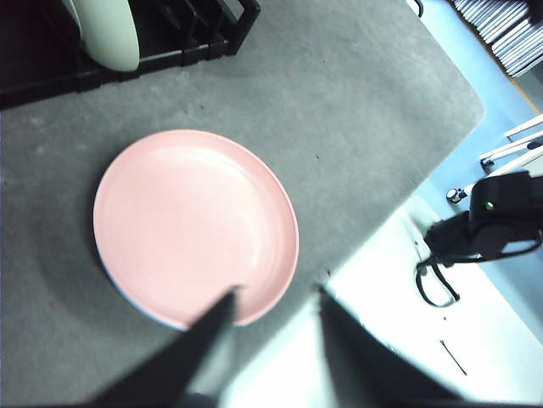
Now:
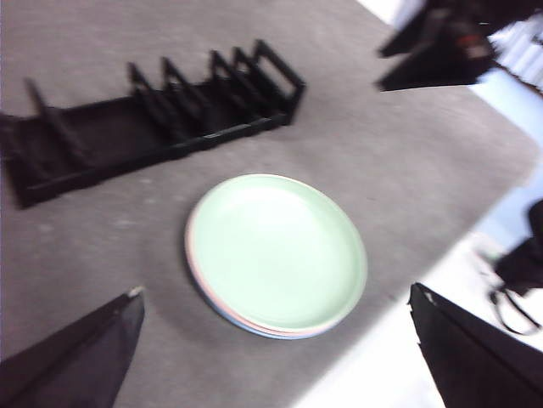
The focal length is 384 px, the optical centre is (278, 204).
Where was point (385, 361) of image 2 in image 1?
[315, 342]
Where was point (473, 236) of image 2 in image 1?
[409, 201]
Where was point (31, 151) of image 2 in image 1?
out of view
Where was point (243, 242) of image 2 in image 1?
[169, 210]
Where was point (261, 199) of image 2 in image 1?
[193, 155]
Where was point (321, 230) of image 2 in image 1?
[260, 197]
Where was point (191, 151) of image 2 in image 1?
[102, 82]
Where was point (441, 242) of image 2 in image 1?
[381, 209]
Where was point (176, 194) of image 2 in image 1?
[81, 141]
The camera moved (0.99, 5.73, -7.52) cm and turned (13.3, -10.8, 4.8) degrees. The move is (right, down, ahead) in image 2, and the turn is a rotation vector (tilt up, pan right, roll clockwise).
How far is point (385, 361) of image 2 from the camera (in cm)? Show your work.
Match in image 1: (315, 342)
Lens distortion: small
Corrected for the turn = (315, 342) rotated by (-13.3, 10.8, -4.8) degrees = (418, 455)
Parallax in y = 455 - 361 = 94 px
Pixels from centre = 455 - 204 = 251 px
Depth = (focal length * move down - pixels from centre * move ahead) / parallax = (384 * 5.73 - 251 * (-7.52)) / 94 = (2200.32 - (-1887.52)) / 94 = 4087.84 / 94 = 43.5 cm
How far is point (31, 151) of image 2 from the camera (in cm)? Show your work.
Match in image 1: out of view, so can't triangulate
Depth: about 45.0 cm
